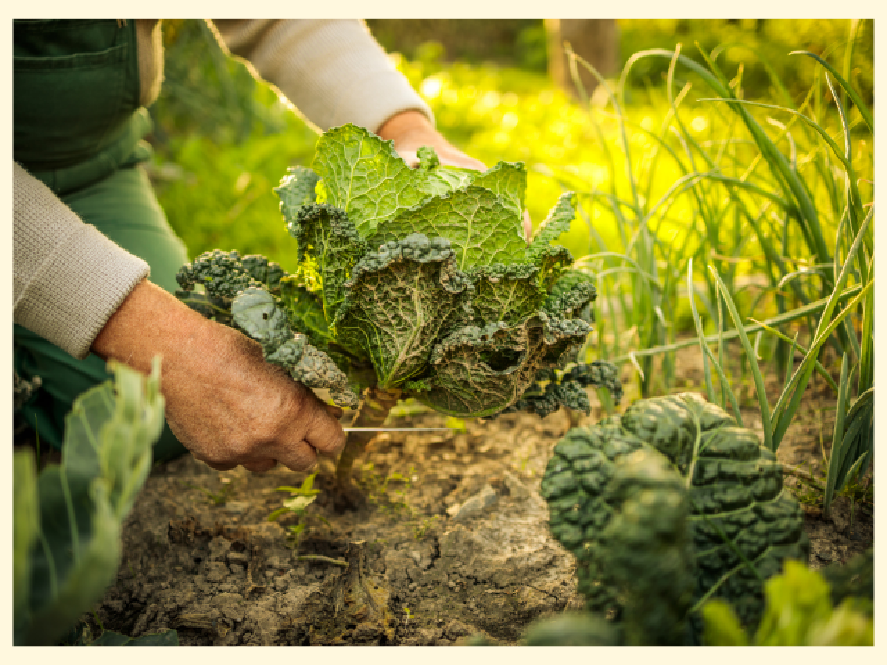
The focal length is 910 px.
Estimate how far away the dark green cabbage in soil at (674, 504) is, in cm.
51.0
